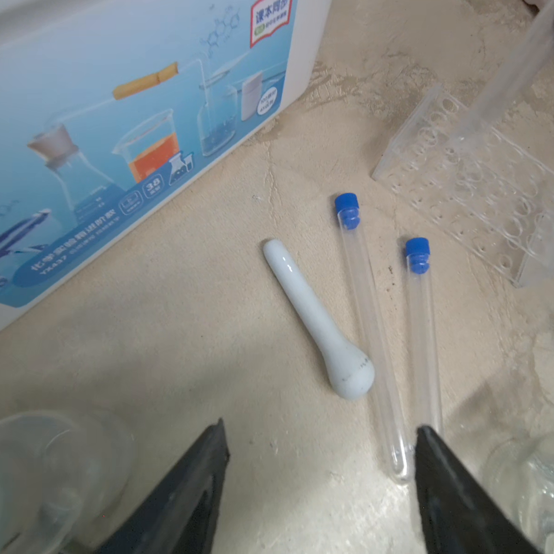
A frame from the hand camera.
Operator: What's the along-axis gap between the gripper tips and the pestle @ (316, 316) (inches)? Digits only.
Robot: 3.4
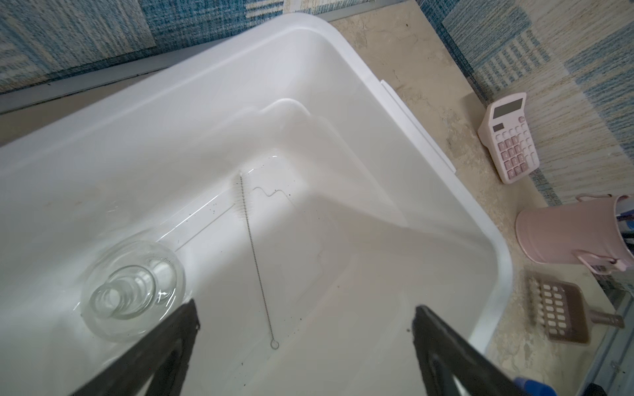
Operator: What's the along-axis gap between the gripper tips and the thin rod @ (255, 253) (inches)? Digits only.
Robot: 5.9
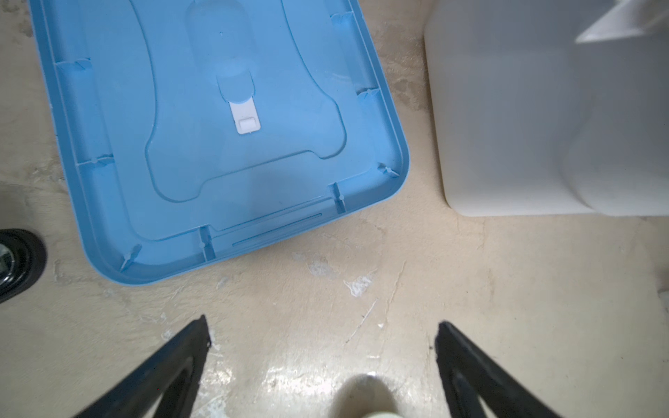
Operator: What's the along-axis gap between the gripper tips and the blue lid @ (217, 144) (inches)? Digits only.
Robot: 4.9
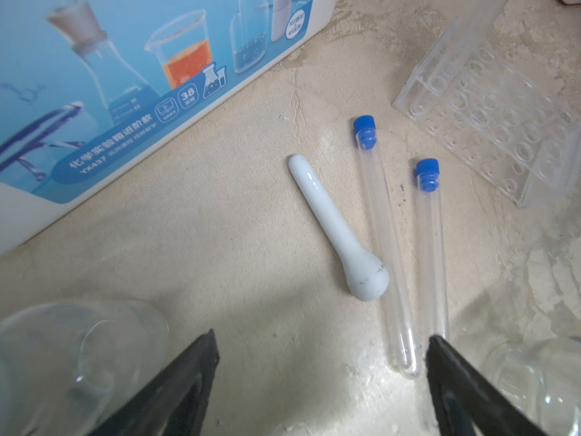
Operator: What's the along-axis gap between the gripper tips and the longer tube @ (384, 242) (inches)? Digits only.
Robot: 3.1
